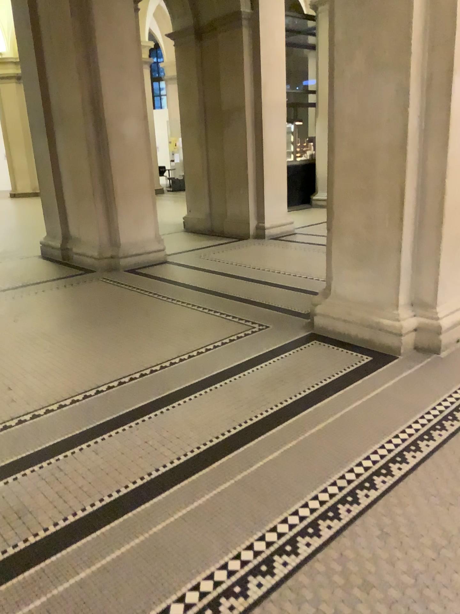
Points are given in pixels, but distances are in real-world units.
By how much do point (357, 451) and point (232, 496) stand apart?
0.65 meters

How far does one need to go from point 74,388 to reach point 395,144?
2.51 meters

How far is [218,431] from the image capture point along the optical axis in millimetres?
2578

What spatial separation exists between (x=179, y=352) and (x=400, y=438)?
1684 mm

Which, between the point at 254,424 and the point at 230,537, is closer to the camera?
the point at 230,537

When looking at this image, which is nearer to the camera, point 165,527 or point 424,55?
point 165,527

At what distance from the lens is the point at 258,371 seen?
10.7 feet

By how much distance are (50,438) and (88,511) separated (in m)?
0.66

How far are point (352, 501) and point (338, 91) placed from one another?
8.41 feet

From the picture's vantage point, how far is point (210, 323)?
414 cm

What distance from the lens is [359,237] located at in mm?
3531

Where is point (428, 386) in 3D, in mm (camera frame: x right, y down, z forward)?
(1158, 497, 2939)

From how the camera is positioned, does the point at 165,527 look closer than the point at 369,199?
Yes

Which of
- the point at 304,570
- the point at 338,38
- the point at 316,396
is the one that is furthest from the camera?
the point at 338,38

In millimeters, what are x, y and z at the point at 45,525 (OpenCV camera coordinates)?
(-715, 876, 1976)

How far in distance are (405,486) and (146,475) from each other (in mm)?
1109

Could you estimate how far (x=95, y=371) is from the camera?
337 centimetres

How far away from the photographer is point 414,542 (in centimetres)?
181

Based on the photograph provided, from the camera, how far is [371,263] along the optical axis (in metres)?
3.51

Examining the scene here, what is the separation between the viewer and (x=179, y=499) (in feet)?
6.88

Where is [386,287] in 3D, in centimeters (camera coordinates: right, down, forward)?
(107, -8, 347)

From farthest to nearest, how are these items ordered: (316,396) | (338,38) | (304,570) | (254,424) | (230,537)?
(338,38)
(316,396)
(254,424)
(230,537)
(304,570)

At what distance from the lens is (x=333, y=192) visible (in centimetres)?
357
